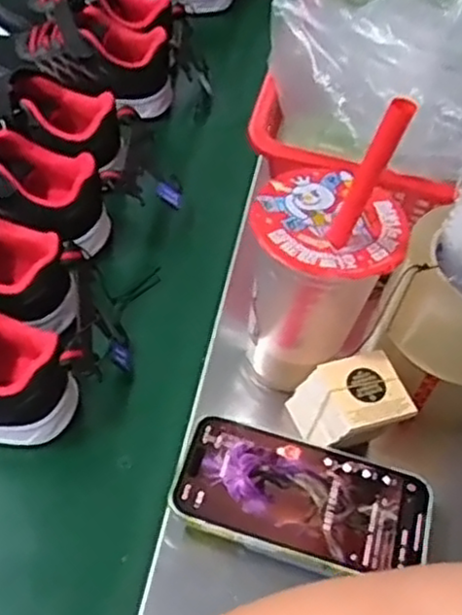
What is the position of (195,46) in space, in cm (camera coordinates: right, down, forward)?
(-3.7, -26.1, 73.2)

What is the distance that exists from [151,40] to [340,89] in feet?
0.853

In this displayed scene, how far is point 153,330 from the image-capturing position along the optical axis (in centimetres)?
54.9

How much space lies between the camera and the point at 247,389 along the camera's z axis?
1.687ft

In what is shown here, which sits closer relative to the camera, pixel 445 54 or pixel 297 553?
pixel 297 553

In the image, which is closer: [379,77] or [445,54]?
[379,77]

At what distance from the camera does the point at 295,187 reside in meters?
0.425

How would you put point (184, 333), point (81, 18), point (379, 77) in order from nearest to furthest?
1. point (379, 77)
2. point (184, 333)
3. point (81, 18)

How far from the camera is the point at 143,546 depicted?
42.2 centimetres

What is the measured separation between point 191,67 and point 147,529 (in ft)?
1.530

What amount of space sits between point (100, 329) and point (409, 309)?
0.679ft

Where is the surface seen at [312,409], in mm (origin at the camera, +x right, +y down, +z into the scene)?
(51, 65, 444)

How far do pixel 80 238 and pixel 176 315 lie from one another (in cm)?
9.7

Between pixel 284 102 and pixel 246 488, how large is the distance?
0.304 m

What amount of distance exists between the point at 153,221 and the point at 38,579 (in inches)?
12.16

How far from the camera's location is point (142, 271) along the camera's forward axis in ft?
1.913

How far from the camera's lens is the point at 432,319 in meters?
0.434

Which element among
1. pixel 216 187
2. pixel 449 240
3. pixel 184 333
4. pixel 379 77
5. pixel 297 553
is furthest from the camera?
pixel 216 187

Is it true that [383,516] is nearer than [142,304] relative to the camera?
Yes

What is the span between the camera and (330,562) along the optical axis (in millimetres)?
389

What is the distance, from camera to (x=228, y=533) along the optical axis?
1.292 ft

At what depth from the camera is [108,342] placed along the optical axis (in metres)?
0.499

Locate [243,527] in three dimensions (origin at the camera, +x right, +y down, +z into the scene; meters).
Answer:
(0.007, 0.126, 0.396)
